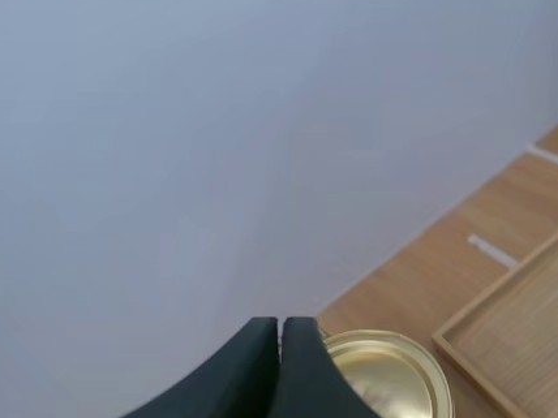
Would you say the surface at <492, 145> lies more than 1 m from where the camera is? nope
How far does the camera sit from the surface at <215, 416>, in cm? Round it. approximately 7 cm
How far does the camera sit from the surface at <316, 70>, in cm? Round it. approximately 50 cm
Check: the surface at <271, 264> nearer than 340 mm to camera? nope
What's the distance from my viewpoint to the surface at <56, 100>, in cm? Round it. approximately 42 cm
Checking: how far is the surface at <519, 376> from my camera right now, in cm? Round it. approximately 44 cm
